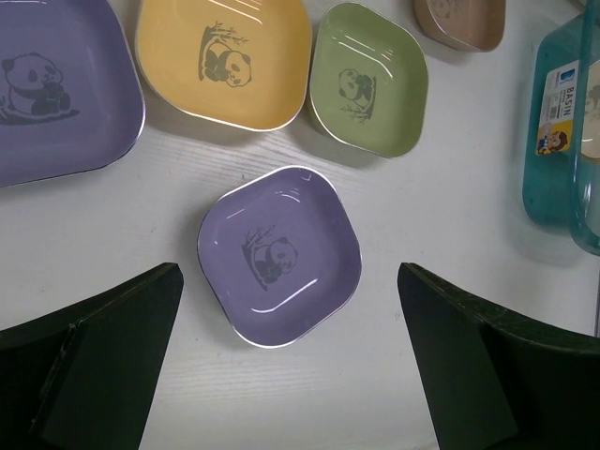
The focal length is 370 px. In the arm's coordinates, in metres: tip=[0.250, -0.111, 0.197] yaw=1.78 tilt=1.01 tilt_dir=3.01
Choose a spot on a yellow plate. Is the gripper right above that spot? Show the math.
Yellow plate: at (228, 61)
Spot straight below the gripper: (201, 257)
Error right in the image ≈ 0.026 m
Error up in the image ≈ 0.172 m
Image right, in the arm's axes = (cos(yaw), sin(yaw)) = (cos(1.78), sin(1.78)) = (-0.208, 0.978)
Image up, in the arm's axes = (-sin(yaw), cos(yaw)) = (-0.978, -0.208)
Move = error right × image right + error up × image up = 0.026 × (-0.208, 0.978) + 0.172 × (-0.978, -0.208) = (-0.174, -0.010) m
Target = tip + move = (0.250, -0.111) + (-0.174, -0.010) = (0.076, -0.121) m
Length of the move = √((-0.174)² + (-0.010)²) = 0.174 m
Lined up (within 0.02 m)? 0.174 ≥ 0.02, so no
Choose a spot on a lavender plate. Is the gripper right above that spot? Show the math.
Lavender plate: at (279, 252)
Spot straight below the gripper: (201, 257)
Error right in the image ≈ 0.078 m
Error up in the image ≈ 0.002 m
Image right, in the arm's axes = (cos(yaw), sin(yaw)) = (cos(1.78), sin(1.78)) = (-0.208, 0.978)
Image up, in the arm's axes = (-sin(yaw), cos(yaw)) = (-0.978, -0.208)
Move = error right × image right + error up × image up = 0.078 × (-0.208, 0.978) + 0.002 × (-0.978, -0.208) = (-0.018, 0.076) m
Target = tip + move = (0.250, -0.111) + (-0.018, 0.076) = (0.232, -0.035) m
Length of the move = √((-0.018)² + 0.076²) = 0.078 m
Lined up (within 0.02 m)? 0.078 ≥ 0.02, so no
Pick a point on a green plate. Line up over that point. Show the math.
Green plate: at (369, 79)
Spot straight below the gripper: (201, 257)
Error right in the image ≈ 0.184 m
Error up in the image ≈ 0.189 m
Image right, in the arm's axes = (cos(yaw), sin(yaw)) = (cos(1.78), sin(1.78)) = (-0.208, 0.978)
Image up, in the arm's axes = (-sin(yaw), cos(yaw)) = (-0.978, -0.208)
Move = error right × image right + error up × image up = 0.184 × (-0.208, 0.978) + 0.189 × (-0.978, -0.208) = (-0.223, 0.141) m
Target = tip + move = (0.250, -0.111) + (-0.223, 0.141) = (0.027, 0.030) m
Length of the move = √((-0.223)² + 0.141²) = 0.264 m
Lined up already (within 0.02 m)? 0.264 ≥ 0.02, so no
